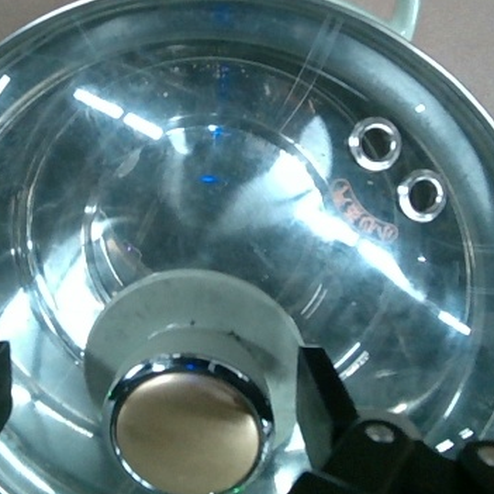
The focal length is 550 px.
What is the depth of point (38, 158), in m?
0.221
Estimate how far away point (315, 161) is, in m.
0.235
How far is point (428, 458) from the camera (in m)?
0.107
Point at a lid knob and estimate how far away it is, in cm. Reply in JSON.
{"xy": [187, 421], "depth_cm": 13.4}
